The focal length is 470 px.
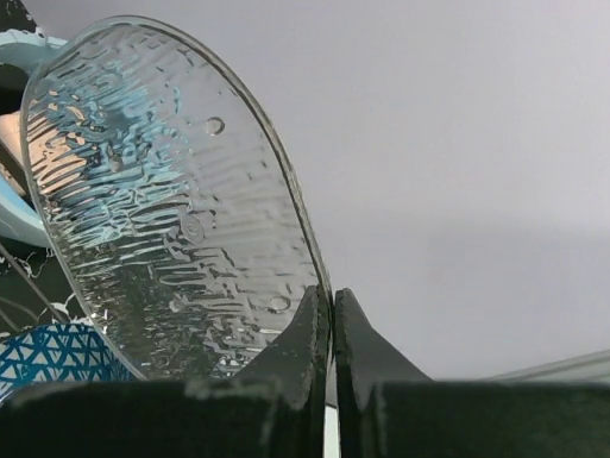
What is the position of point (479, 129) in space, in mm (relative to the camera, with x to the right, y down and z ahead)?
(183, -105, 477)

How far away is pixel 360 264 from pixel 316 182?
0.406ft

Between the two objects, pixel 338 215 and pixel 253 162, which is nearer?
pixel 253 162

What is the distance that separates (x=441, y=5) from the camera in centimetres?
42.7

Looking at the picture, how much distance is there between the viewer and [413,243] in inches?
22.04

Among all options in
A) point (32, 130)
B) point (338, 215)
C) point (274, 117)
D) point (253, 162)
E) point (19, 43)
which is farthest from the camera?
point (338, 215)

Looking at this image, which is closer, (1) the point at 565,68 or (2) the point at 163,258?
(2) the point at 163,258

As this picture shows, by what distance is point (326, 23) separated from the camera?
0.46 meters

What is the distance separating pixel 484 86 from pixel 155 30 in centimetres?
39.4

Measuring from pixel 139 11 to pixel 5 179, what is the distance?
0.23 meters

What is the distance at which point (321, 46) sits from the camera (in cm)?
46.7

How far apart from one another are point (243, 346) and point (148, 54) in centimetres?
10.7

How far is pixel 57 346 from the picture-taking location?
12.36 inches

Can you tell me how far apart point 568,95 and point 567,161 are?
0.07 m

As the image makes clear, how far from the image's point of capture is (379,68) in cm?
46.7

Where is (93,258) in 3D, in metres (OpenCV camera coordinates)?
(-0.085, 0.012, 0.192)

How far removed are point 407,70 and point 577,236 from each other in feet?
0.90

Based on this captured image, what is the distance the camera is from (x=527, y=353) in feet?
2.02

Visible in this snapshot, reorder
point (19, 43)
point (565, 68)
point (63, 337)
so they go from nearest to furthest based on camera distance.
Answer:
point (63, 337)
point (19, 43)
point (565, 68)

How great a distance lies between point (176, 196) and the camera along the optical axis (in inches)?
6.54

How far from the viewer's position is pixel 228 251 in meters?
0.17

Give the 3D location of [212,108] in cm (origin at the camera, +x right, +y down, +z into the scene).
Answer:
(-2.9, -3.7, 14.7)
